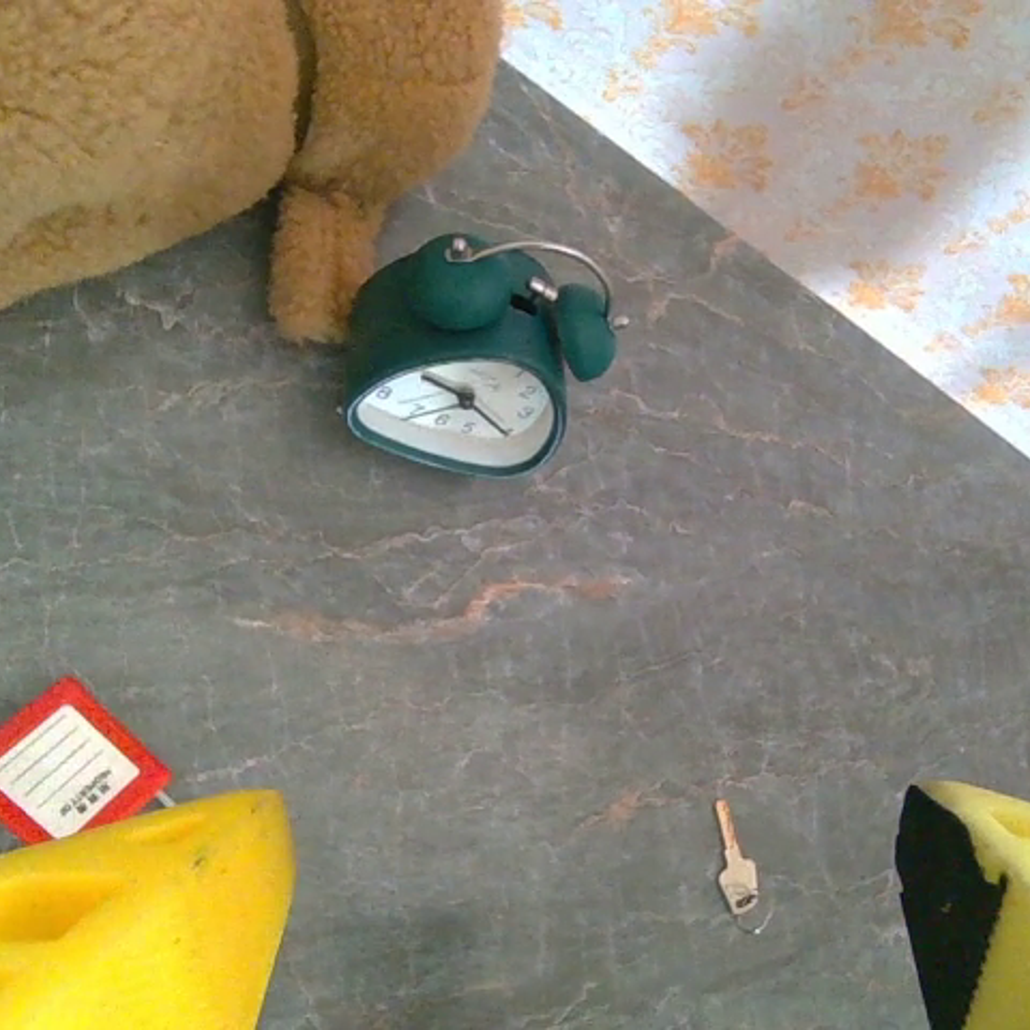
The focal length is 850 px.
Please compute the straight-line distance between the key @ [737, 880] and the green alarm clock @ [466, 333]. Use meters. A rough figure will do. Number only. 0.29
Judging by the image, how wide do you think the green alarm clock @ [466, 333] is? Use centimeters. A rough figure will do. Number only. 9
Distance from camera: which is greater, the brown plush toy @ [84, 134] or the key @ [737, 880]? key
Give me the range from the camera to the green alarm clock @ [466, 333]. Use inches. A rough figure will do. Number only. 11
